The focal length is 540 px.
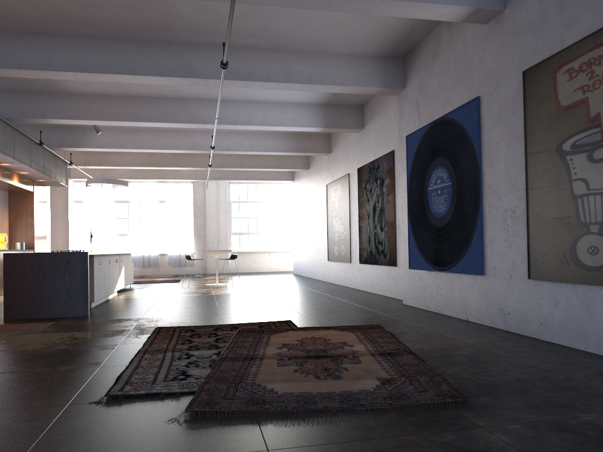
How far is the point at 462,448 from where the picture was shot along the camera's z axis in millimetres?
2416

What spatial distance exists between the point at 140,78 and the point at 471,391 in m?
6.56

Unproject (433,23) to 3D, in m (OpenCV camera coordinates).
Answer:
(1.79, -2.76, 7.28)

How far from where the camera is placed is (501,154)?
5824 mm

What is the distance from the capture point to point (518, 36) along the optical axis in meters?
5.51

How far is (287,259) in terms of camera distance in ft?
74.6

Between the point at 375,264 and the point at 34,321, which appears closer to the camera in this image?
the point at 34,321

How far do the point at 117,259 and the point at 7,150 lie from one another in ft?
10.2

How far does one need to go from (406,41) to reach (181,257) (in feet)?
51.0

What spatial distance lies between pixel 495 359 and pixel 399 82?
17.9 ft

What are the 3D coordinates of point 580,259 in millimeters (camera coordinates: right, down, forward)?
(2434, 292, 4563)

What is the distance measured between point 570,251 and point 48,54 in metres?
7.08

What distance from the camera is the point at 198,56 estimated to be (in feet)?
26.3

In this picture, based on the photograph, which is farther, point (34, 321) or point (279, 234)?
point (279, 234)

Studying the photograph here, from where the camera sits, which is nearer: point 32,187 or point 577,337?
point 577,337

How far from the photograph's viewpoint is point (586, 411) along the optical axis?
288 cm

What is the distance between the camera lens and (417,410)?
9.90 feet

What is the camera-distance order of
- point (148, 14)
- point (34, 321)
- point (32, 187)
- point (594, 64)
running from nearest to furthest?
point (594, 64)
point (148, 14)
point (34, 321)
point (32, 187)

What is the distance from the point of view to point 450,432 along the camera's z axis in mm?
2634

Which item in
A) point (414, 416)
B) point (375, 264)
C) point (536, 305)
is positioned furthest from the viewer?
point (375, 264)

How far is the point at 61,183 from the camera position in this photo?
13860 mm

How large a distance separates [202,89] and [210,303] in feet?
13.1

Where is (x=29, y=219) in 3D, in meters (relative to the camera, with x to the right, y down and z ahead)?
(-6.50, -0.16, 13.13)
